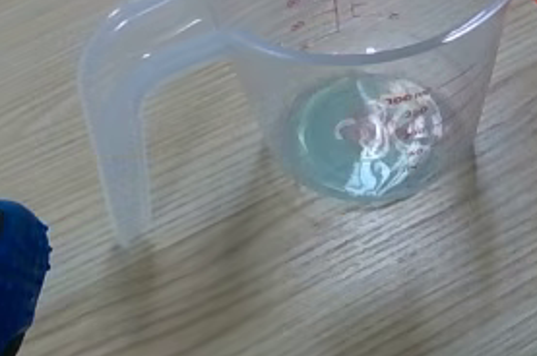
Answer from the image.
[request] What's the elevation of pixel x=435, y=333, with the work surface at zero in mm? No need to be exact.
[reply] 0
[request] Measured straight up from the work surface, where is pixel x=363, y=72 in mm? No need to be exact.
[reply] 81
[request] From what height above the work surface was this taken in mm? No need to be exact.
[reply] 229
